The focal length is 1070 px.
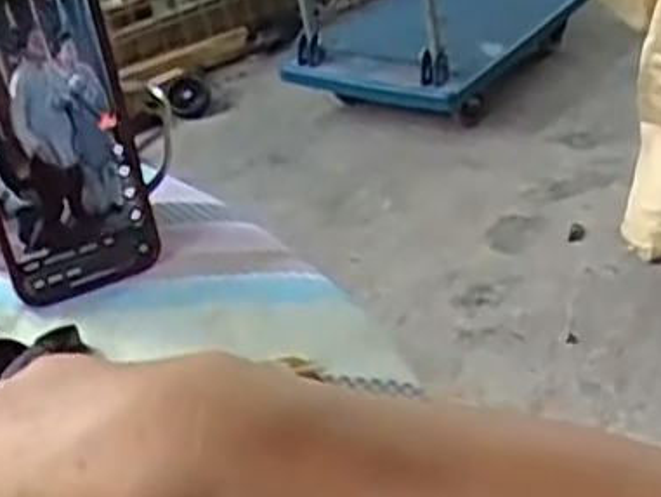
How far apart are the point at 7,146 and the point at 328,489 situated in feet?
0.936

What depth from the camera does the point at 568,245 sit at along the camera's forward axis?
6.560ft

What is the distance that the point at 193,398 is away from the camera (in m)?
0.297

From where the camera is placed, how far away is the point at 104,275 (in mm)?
548

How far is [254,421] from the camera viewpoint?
30.2cm

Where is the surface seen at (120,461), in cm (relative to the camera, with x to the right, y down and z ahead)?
(-5.6, 5.7, 28.6)

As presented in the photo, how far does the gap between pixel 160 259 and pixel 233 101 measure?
236.6 centimetres

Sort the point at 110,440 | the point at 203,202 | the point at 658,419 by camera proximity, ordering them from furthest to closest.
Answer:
the point at 658,419
the point at 203,202
the point at 110,440

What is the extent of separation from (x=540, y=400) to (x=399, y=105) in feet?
3.042

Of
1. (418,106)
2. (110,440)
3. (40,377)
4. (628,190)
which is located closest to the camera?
(110,440)

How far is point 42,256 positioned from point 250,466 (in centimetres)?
27.4

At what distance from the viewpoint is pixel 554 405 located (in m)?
1.676

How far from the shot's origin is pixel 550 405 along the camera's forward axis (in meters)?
1.682

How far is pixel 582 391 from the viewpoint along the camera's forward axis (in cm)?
165.6

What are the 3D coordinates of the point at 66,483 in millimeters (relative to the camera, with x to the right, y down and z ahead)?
(-71, 63, 288)

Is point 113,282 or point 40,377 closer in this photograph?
point 40,377

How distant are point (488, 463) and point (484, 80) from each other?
100.74 inches

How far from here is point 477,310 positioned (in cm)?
188.0

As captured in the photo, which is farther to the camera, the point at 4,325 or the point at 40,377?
the point at 4,325

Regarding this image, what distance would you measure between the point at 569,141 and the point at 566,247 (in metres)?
0.463

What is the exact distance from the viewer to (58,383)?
322 millimetres

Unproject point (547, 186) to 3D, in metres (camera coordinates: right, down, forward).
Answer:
(0.458, -0.130, 2.247)
